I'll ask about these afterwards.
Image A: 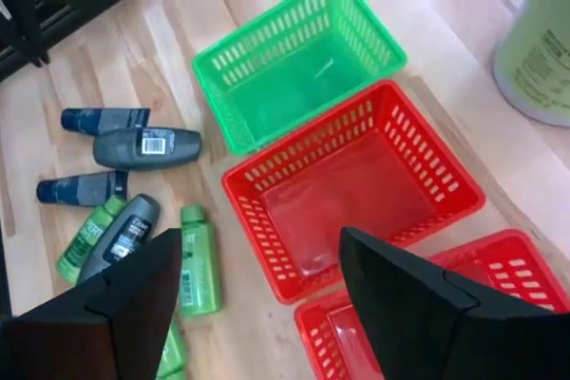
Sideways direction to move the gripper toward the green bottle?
left
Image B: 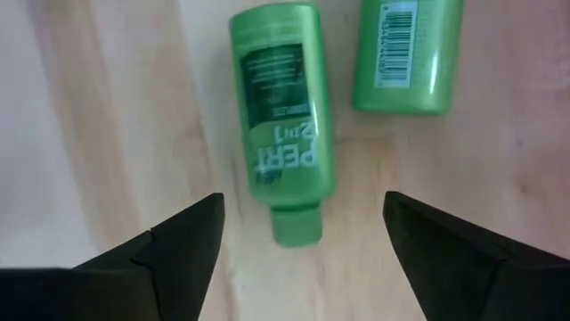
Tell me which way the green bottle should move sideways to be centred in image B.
left
